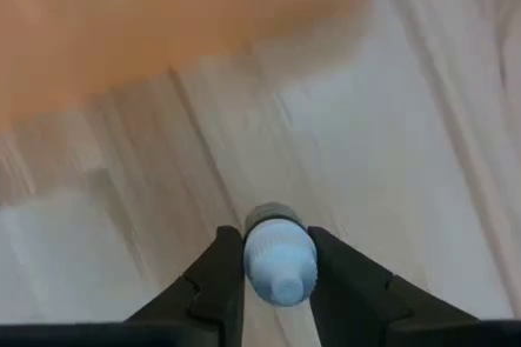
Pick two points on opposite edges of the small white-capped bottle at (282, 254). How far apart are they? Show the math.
Real size ≈ 1.6 cm
Edge pixels: (245, 254), (315, 254)
Apparent size = 315 − 245 = 70 px
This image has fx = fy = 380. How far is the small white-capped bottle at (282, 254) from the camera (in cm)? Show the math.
Distance = focal length × real size / apparent size = 380 × 1.6 / 70 = 8.7 cm
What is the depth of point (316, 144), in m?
0.13
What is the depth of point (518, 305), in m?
0.13
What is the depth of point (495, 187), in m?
0.13
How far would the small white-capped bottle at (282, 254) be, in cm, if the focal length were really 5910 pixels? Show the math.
Distance = focal length × real size / apparent size = 5910 × 1.6 / 70 = 135.1 cm
